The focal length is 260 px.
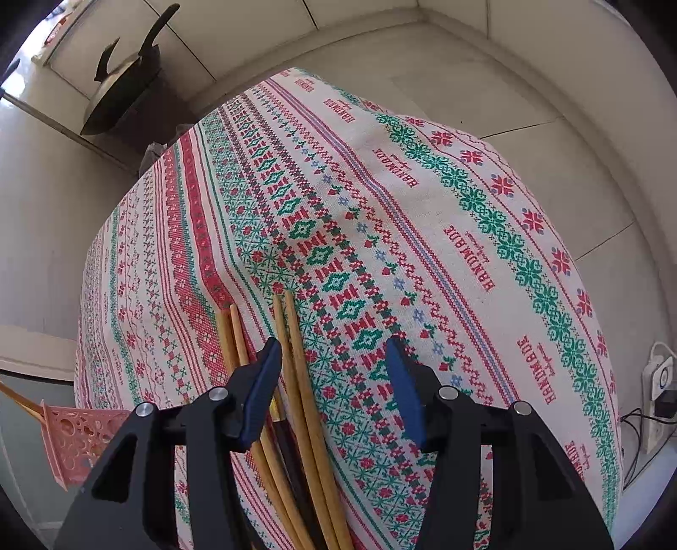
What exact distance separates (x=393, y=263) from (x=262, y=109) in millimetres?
198

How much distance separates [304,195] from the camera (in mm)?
152

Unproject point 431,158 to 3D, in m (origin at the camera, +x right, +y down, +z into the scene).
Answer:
(0.062, -0.078, 0.145)

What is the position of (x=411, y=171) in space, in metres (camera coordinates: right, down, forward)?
(0.047, -0.066, 0.144)

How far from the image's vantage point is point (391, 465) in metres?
0.106

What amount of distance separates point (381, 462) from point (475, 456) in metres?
0.080

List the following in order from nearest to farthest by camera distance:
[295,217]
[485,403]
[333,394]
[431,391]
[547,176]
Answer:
[431,391] → [485,403] → [333,394] → [295,217] → [547,176]

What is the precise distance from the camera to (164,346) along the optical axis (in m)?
0.169

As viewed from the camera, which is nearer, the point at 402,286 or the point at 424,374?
the point at 424,374

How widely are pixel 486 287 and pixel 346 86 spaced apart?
2.273 feet

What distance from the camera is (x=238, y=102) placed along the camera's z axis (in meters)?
0.224

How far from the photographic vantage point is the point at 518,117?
394 millimetres

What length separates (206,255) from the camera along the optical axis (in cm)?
16.7

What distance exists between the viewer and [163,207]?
209mm

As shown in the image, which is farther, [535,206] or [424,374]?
[535,206]

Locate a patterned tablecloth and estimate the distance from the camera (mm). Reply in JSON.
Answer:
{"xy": [422, 220], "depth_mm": 135}

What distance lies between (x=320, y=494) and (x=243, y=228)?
169 millimetres

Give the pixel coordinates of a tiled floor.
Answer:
[528, 106]

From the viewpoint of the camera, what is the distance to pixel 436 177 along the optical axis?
0.139 metres
